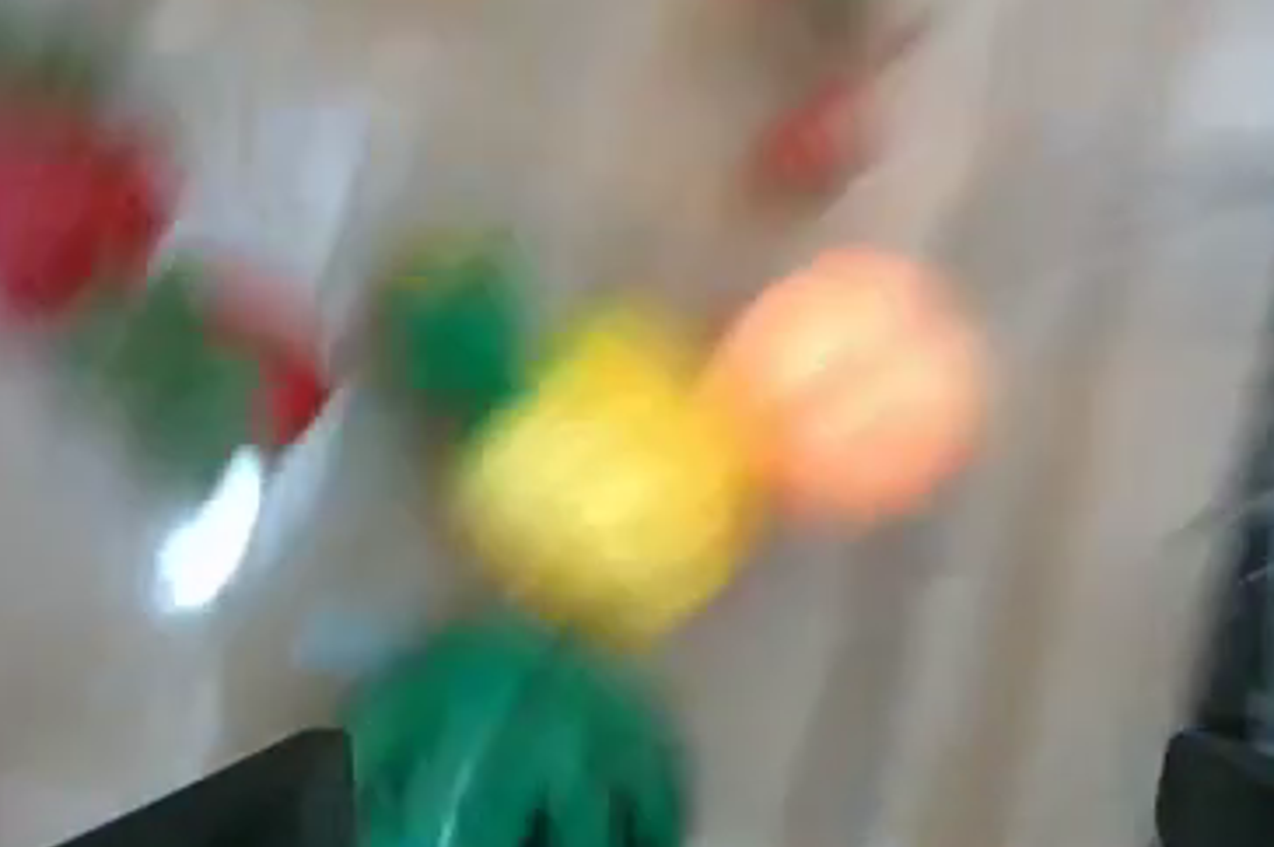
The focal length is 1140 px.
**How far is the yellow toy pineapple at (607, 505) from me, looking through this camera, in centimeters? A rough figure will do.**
20 cm

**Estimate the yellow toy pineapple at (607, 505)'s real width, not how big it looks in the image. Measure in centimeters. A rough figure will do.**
5 cm

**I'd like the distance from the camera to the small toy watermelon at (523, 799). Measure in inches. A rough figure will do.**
7 in

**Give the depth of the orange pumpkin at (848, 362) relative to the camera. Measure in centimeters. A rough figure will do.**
21 cm

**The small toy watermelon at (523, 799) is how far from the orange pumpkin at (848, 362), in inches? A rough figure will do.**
4 in

